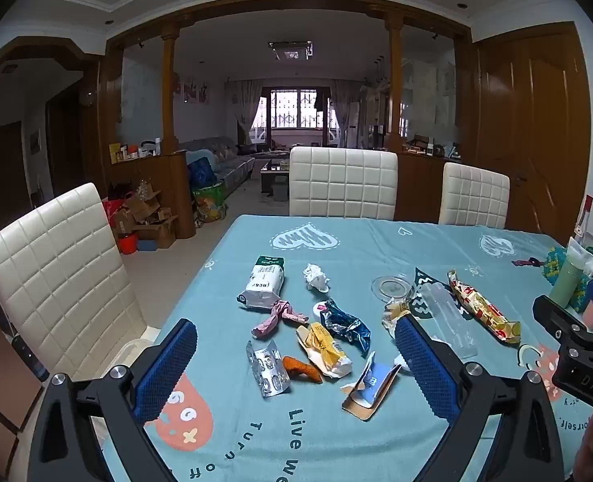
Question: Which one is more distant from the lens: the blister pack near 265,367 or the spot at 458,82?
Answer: The spot at 458,82.

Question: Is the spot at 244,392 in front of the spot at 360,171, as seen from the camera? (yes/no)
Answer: Yes.

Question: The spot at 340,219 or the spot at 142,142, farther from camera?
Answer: The spot at 142,142.

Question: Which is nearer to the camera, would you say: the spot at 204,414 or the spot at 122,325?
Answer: The spot at 204,414.

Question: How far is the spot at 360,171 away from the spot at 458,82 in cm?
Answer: 211.3 centimetres.

